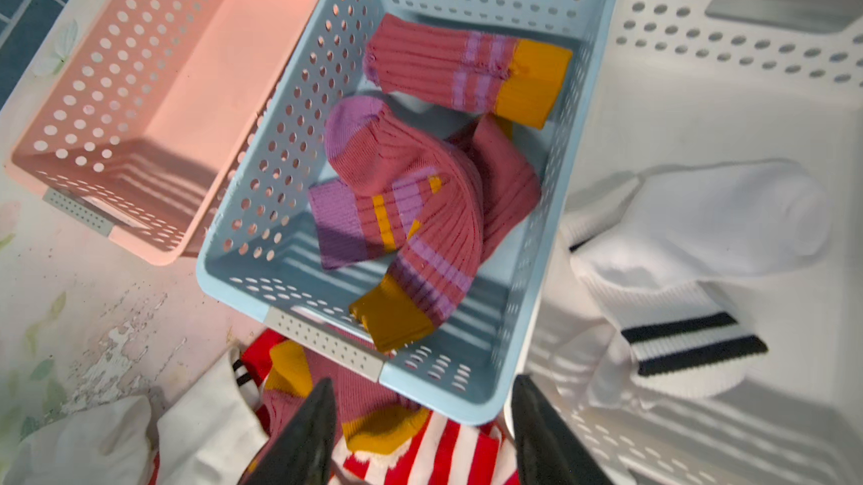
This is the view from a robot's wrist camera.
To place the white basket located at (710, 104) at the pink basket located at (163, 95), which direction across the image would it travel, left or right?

Left

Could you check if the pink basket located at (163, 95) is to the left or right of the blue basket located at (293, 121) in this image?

Left

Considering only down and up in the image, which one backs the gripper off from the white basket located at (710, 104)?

Down

